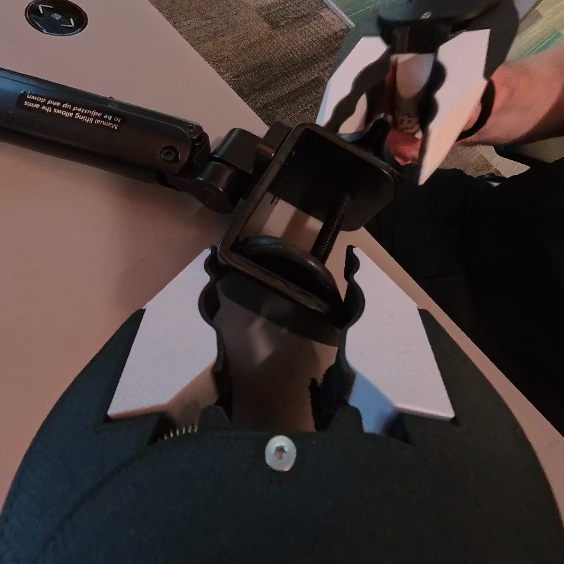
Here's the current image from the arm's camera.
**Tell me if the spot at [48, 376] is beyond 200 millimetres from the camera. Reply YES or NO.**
NO

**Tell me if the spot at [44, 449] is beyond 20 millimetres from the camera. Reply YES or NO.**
YES

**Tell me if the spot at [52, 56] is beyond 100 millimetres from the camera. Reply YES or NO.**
YES

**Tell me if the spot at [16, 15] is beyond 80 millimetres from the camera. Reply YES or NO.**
YES

